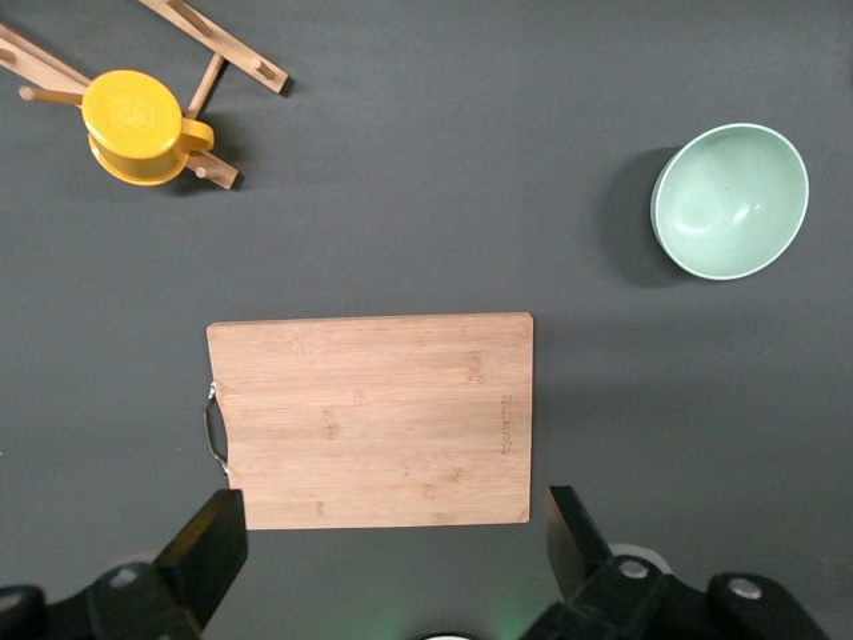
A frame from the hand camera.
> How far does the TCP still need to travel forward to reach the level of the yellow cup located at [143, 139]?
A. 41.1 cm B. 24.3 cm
B
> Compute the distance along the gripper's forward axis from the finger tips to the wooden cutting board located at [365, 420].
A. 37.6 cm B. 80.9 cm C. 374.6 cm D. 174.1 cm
A
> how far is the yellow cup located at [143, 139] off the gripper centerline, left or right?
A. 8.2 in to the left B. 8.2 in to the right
A
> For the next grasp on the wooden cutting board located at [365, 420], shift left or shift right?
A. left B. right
A
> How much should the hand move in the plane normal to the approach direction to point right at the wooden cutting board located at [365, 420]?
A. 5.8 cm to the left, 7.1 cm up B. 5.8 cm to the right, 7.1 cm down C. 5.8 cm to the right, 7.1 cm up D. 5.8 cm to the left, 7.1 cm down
D
